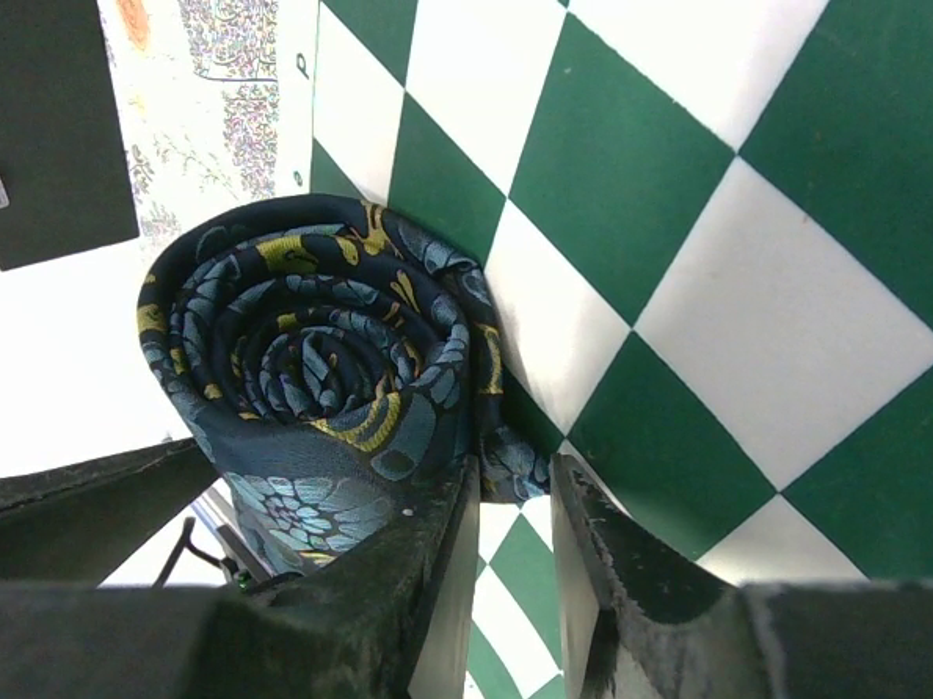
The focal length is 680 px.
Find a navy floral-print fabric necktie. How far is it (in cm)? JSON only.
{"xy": [319, 320], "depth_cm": 16.2}
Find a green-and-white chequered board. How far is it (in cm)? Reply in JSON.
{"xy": [808, 207], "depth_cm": 8.8}
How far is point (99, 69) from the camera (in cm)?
32.6
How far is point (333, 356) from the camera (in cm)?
15.9
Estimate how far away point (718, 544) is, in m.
0.124
